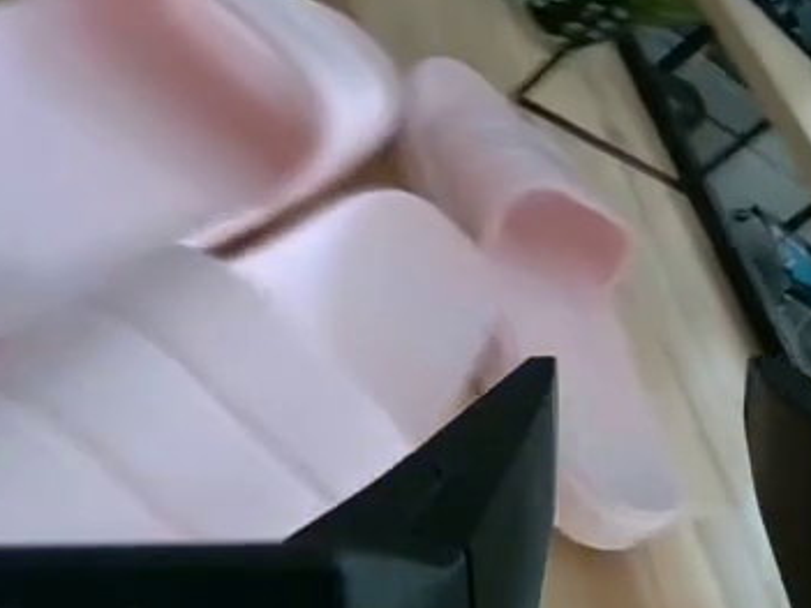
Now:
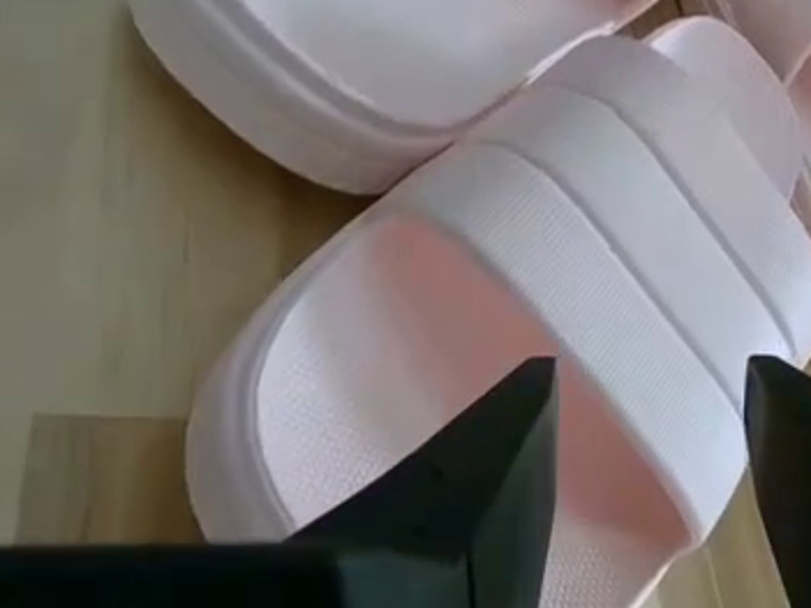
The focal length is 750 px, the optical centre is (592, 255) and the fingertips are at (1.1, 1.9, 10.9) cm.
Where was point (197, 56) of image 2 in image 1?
out of view
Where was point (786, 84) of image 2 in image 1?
[482, 246]
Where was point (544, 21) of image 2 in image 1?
[165, 217]
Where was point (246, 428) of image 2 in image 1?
out of view
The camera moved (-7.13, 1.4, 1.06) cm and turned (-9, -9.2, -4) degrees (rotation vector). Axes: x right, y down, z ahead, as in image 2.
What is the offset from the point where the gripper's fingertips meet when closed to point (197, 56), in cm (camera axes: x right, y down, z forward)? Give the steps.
Same point in image 1: out of view, so can't triangulate
Depth by eye ≈ 14.0 cm
Right of the camera ≈ -7.5 cm
Down from the camera ≈ -3.8 cm
From the fingertips = (right, down, depth) − fingertips = (-7.5, -3.8, 14.0) − (1.1, 1.9, 10.9) = (-8.6, -5.7, 3.1) cm
Between the fingers? no
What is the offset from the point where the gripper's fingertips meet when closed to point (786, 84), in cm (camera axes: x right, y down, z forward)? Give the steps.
Same point in image 1: (482, 246)
Lens distortion: small
Corrected for the turn = (482, 246) rotated by (9, 9.2, 4) degrees = (608, 124)
Shift in x = 608 − 786 = -178 px
Pixels from centre = 608 − 592 = 16 px
Depth = (focal length × move right − pixels from centre × move ahead) ÷ shift = (750 × (-7.13) − 16 × 1.06) ÷ (-178) = (-5347.5 − 16.96) ÷ (-178) = -5364.46 ÷ (-178) = 30.1 cm
Right of the camera = (x − centre x) × depth ÷ focal length = (786 − 592) × 30.1 ÷ 750 = 7.8 cm
Down from the camera = (y − centre y) × depth ÷ focal length = (84 − 255) × 30.1 ÷ 750 = -6.9 cm
From the fingertips = (right, down, depth) − fingertips = (7.8, -6.9, 30.1) − (1.1, 1.9, 10.9) = (6.7, -8.8, 19.2) cm
Between the fingers? no
